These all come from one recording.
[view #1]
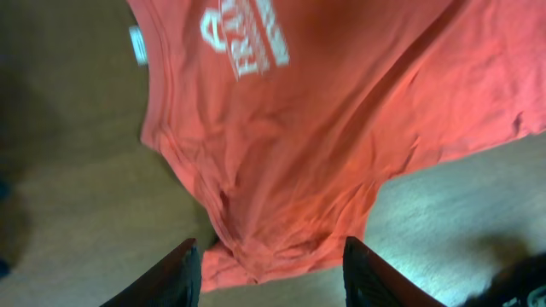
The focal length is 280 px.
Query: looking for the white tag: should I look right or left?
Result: Left.
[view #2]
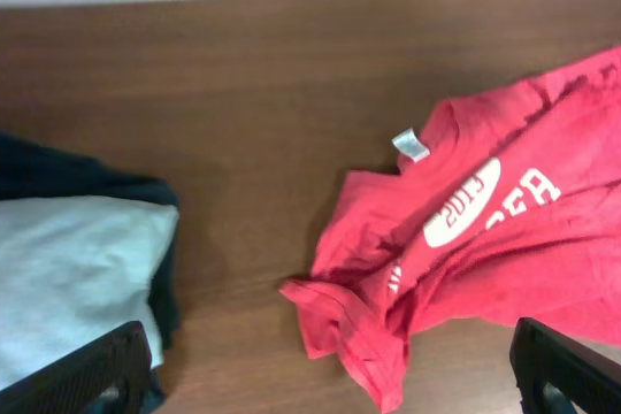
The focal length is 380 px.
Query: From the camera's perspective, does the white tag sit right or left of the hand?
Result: Right.
